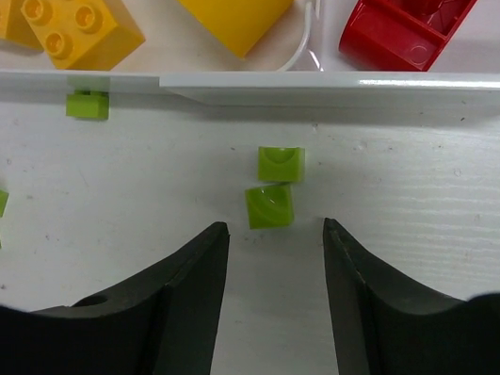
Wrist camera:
Query: Give your best guess for how wide the short green brick @ x=281, y=164 is. Answer in mm.
Result: 17
Query: How far does the camera sit from the short green brick @ x=281, y=164, in mm?
Result: 139
